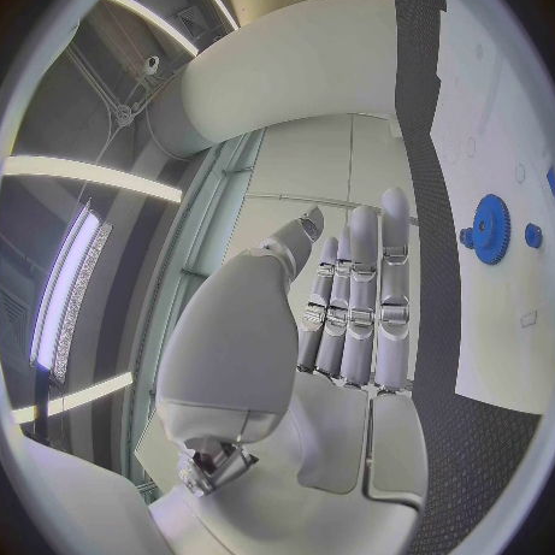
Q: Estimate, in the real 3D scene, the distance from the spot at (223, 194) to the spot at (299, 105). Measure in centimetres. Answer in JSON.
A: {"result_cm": 127.0}
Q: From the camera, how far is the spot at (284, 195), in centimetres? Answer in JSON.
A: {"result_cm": 126.1}
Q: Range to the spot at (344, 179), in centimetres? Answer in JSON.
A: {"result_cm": 111.2}
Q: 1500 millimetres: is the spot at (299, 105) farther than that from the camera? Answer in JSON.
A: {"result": false}
